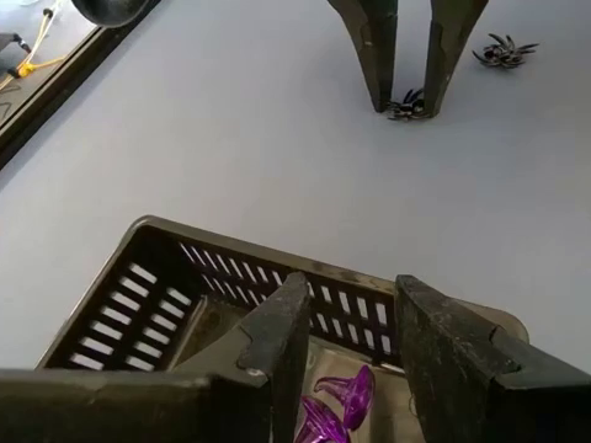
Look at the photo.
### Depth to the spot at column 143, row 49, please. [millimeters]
~382mm.

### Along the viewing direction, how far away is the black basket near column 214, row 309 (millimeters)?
~200mm.

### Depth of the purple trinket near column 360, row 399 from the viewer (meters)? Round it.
~0.16m.

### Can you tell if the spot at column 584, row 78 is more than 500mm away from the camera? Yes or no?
No.

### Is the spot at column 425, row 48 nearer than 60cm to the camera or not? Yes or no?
Yes.

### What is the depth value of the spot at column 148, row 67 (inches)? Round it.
~14in.

